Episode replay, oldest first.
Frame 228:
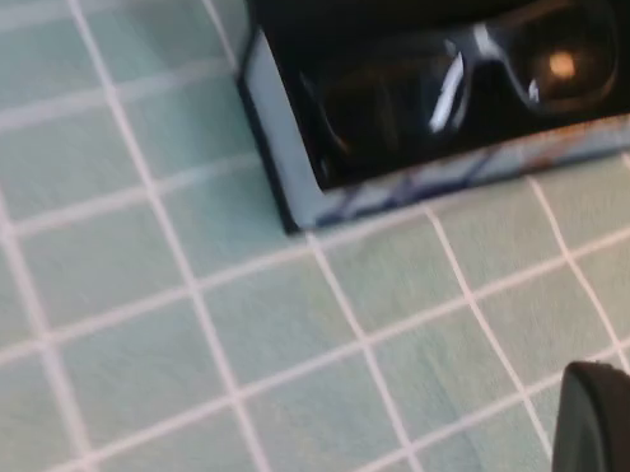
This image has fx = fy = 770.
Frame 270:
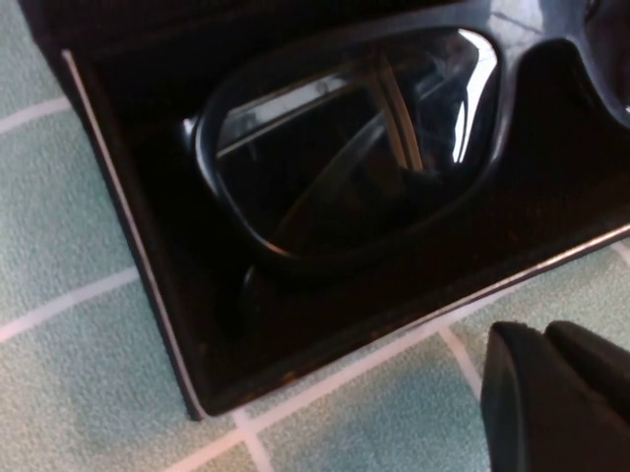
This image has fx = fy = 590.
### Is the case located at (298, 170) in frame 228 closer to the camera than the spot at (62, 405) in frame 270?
Nope

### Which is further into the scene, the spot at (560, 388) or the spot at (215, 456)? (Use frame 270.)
The spot at (215, 456)

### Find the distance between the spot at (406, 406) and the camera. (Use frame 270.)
13.4 centimeters

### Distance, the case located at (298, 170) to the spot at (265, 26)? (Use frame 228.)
5.0 centimeters

